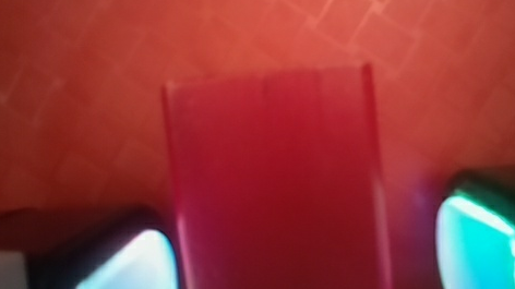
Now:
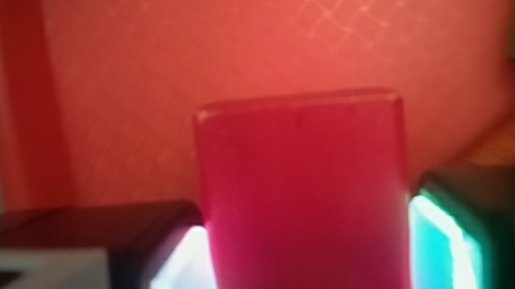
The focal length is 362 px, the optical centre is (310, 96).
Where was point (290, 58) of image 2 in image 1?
[369, 7]
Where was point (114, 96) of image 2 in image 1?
[44, 105]
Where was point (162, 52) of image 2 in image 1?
[126, 16]
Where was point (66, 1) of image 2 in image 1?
out of view
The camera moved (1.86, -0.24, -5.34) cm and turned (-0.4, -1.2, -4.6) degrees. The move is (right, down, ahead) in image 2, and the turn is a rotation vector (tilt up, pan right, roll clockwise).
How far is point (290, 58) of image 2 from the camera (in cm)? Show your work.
In image 1: (369, 7)
Lens distortion: small
Corrected for the turn = (369, 7) rotated by (0.4, 1.2, 4.6) degrees = (384, 9)
Shift in x = 384 - 290 = 94 px
Pixels from centre = 384 - 310 = 74 px
Depth = (focal length * move right - pixels from centre * move ahead) / shift = (362 * 1.86 - 74 * (-5.34)) / 94 = (673.32 - (-395.16)) / 94 = 1068.48 / 94 = 11.4 cm
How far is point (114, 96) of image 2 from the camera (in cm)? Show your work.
In image 1: (44, 105)
Lens distortion: too large to triangulate
Depth by eye ≈ 11.4 cm
